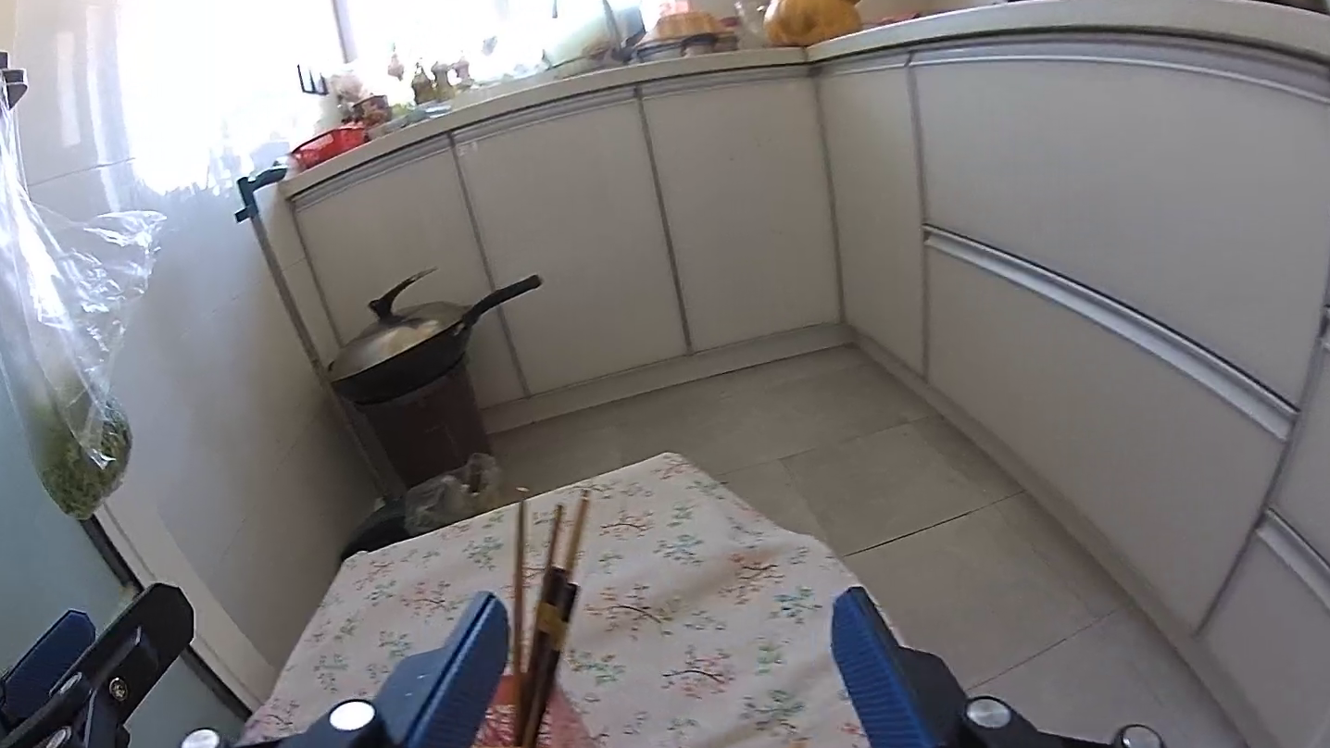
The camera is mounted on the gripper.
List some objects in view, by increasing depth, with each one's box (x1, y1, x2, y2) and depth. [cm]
1. clear plastic bag: [404, 453, 502, 534], 90.9 cm
2. black frying pan: [332, 272, 542, 405], 95.4 cm
3. red plastic basket: [291, 123, 368, 170], 98.2 cm
4. brown trash can: [357, 356, 490, 487], 104.0 cm

